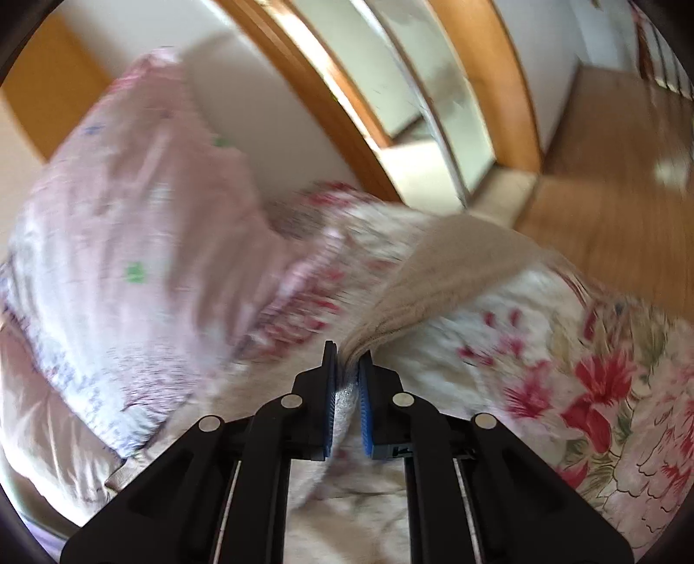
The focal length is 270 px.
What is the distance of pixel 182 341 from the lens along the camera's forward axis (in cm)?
23.9

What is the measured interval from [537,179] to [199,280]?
57.11 inches

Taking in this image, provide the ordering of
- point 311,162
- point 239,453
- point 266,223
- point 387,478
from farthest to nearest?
point 311,162
point 266,223
point 387,478
point 239,453

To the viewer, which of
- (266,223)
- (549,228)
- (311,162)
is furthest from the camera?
(549,228)

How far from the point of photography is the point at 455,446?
2.43 inches

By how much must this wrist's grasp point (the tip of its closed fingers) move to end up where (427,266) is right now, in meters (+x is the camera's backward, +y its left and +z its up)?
(-0.015, -0.043, 0.046)

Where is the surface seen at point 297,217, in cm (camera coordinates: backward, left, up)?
(-32.1, 6.2, 8.3)

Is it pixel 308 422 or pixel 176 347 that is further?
pixel 176 347

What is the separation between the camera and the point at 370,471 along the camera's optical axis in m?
0.124

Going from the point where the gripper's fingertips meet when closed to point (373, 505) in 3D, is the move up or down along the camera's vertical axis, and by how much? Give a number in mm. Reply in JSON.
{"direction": "down", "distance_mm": 84}

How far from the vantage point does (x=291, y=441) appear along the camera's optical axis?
0.063 meters

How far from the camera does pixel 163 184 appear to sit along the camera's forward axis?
23.2 centimetres

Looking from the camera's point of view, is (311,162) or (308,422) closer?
(308,422)

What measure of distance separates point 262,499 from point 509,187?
144.8 centimetres

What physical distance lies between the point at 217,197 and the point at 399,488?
1.032 ft

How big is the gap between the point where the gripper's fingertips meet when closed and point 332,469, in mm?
74

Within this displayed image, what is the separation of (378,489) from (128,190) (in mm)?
350

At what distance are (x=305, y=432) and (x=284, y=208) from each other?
1.062ft

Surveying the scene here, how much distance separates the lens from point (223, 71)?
1.048 feet

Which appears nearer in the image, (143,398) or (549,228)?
(143,398)

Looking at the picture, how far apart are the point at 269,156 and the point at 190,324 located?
0.301m

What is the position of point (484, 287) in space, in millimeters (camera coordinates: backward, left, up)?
(-126, -71, -2)

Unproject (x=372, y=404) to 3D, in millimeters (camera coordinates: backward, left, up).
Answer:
(-77, -8, -37)

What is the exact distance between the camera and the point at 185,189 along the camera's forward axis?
24.6cm

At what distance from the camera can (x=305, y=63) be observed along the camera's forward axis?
15.85 inches

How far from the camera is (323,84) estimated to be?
43.8 cm

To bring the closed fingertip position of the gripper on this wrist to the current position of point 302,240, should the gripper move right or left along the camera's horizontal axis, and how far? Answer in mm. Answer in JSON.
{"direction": "left", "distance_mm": 50}
